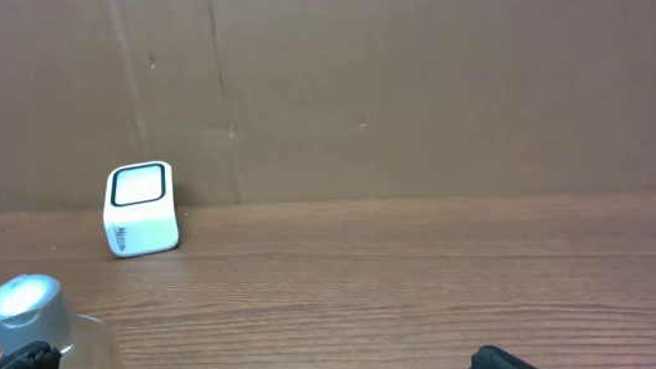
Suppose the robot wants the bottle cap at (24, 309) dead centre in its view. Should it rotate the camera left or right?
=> left
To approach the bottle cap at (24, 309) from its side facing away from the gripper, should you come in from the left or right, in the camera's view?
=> left
